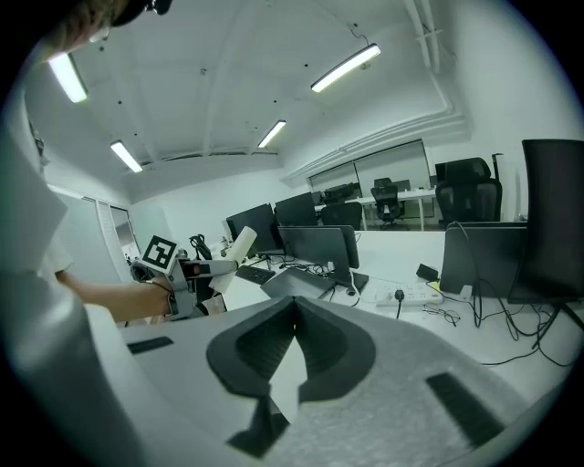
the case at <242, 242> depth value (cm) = 31.4
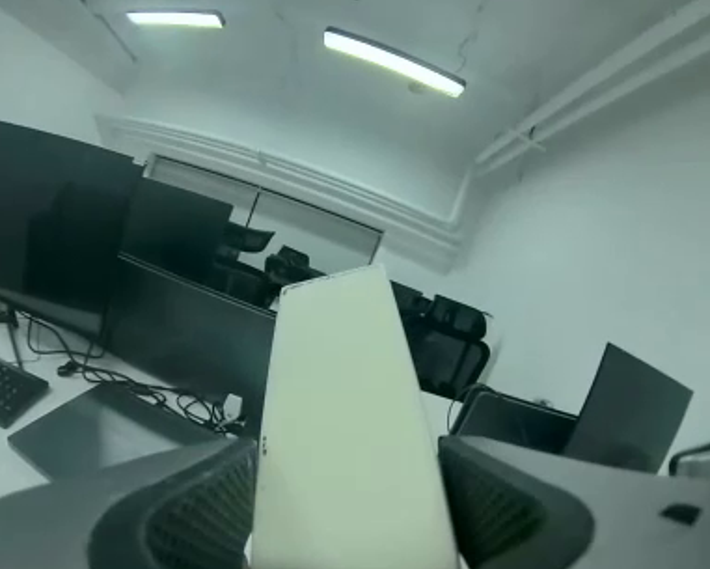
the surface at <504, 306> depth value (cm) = 237.5
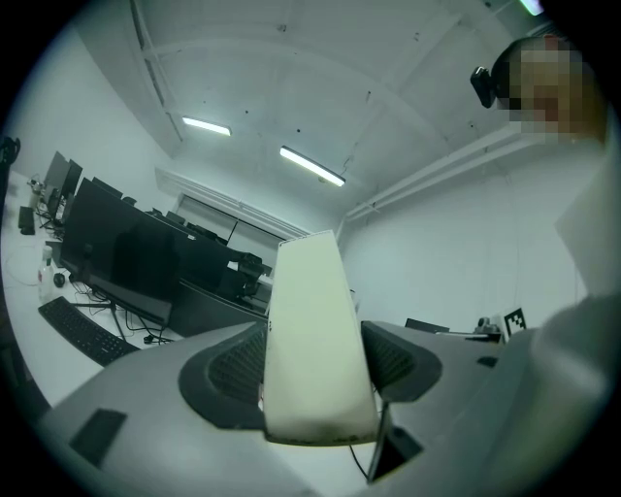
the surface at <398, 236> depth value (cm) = 219.3
